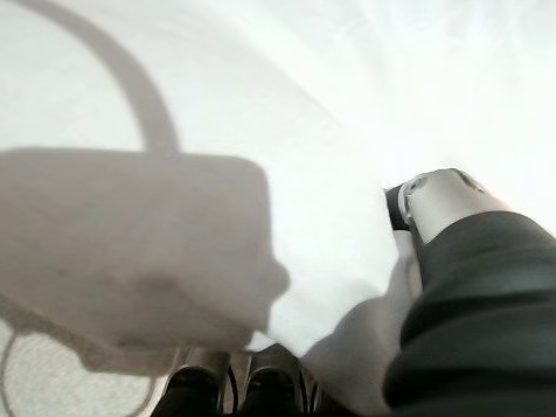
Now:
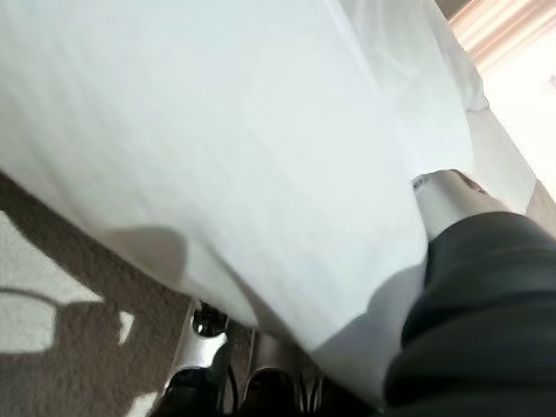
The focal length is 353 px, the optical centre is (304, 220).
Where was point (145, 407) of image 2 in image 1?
hidden
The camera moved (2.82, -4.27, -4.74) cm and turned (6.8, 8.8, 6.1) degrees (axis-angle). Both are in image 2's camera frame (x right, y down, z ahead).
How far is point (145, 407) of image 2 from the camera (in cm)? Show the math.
Same point in image 1: hidden, so can't triangulate
Depth by eye: about 25.4 cm
